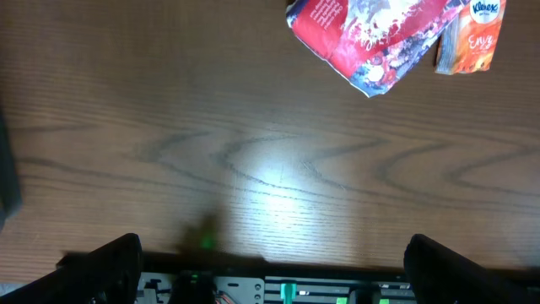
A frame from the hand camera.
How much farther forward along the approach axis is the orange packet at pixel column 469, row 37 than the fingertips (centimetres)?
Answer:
~21.9 centimetres.
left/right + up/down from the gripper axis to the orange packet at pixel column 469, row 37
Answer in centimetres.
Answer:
19.5 centimetres right, 5.6 centimetres up.
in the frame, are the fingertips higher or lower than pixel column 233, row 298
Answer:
Higher.
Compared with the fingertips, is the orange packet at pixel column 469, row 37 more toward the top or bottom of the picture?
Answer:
Top.
